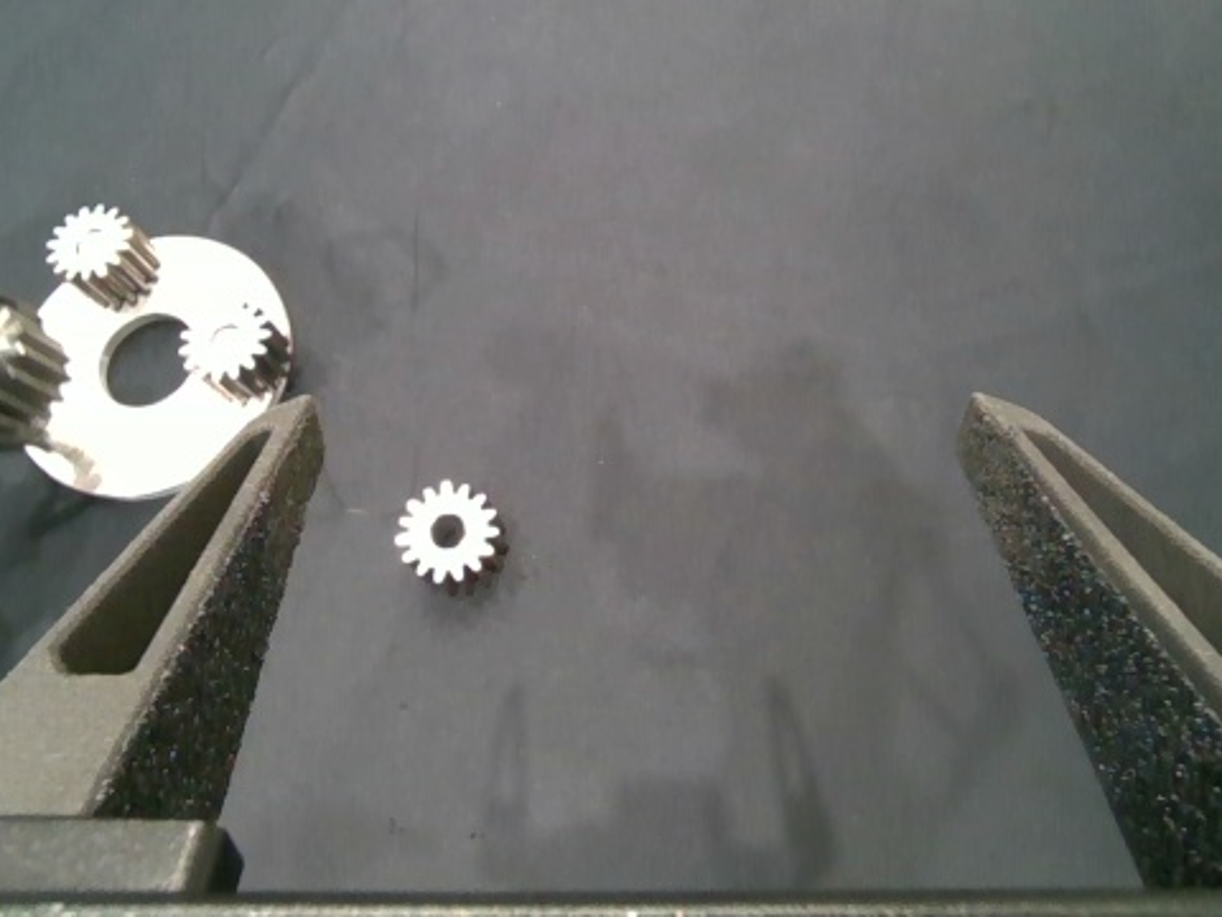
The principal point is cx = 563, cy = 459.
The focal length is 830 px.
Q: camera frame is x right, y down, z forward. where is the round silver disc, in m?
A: (-0.201, -0.005, 0.382)
